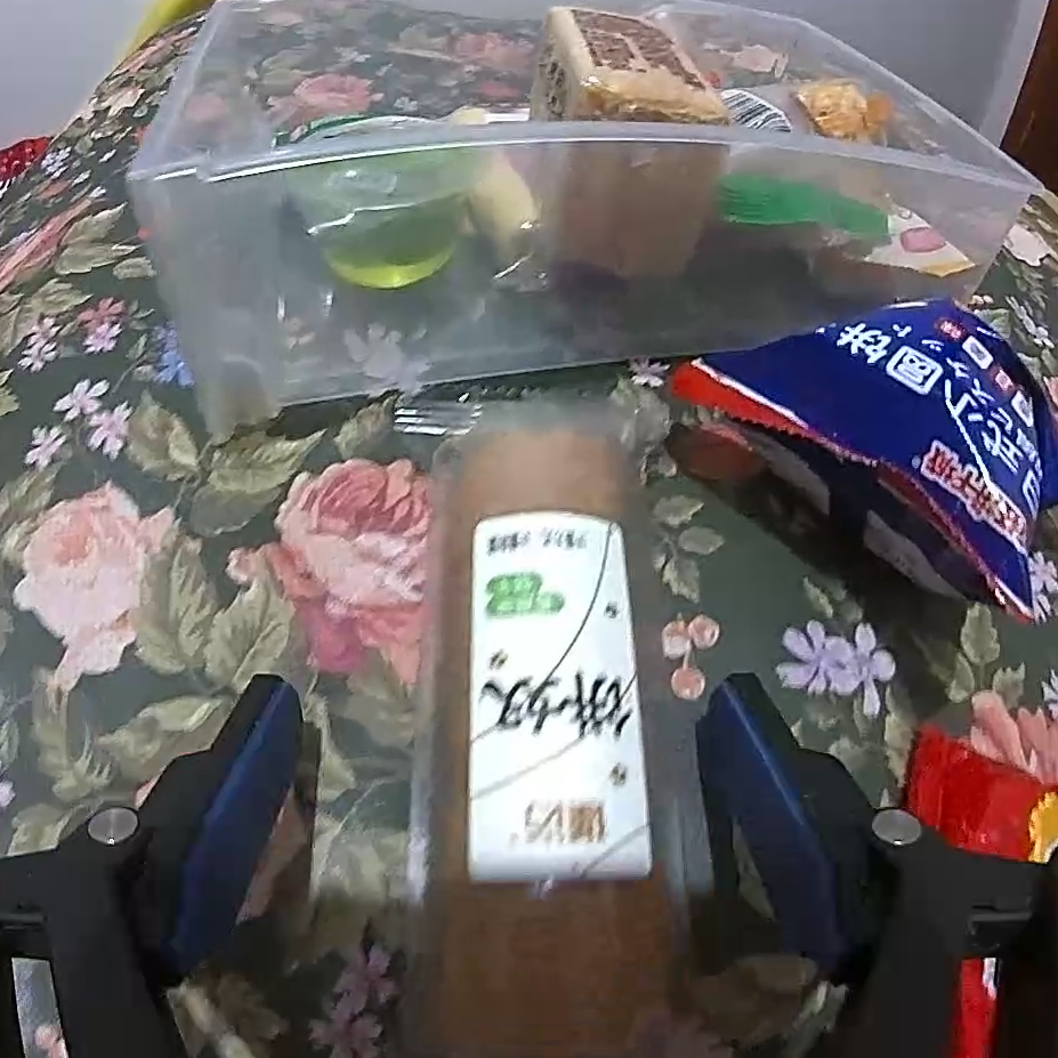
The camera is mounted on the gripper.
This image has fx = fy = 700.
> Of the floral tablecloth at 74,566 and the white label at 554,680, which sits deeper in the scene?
The floral tablecloth is the more distant one.
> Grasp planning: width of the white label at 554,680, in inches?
1.0 in, roughly.
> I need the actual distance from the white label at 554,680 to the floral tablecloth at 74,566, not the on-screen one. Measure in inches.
My estimate is 4.7 in.
